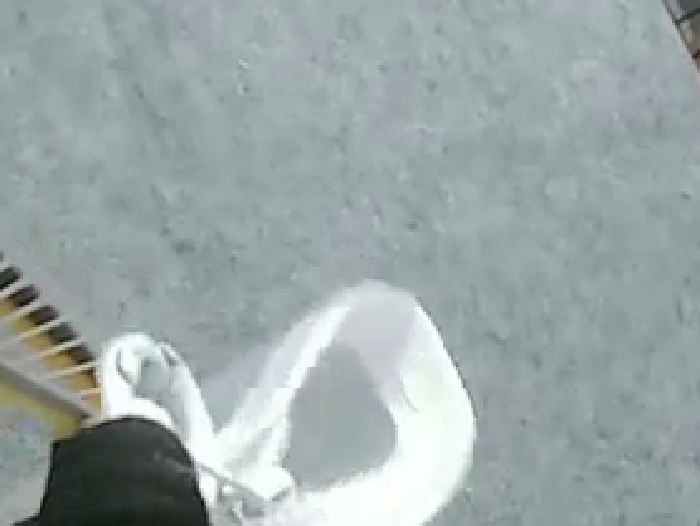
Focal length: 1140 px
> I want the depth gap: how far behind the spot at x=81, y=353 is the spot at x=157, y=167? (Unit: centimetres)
28.1 cm
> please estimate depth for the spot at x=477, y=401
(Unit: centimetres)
46.3 cm
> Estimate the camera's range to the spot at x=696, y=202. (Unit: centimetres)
56.6 cm
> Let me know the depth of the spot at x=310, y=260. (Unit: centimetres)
45.8 cm
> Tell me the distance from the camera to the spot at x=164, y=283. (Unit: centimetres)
42.5 cm
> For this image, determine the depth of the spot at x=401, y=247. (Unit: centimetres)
48.1 cm
